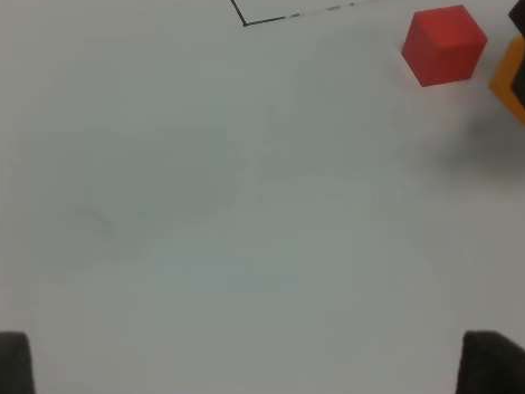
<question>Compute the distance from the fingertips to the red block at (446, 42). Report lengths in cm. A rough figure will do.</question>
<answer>About 40cm.</answer>
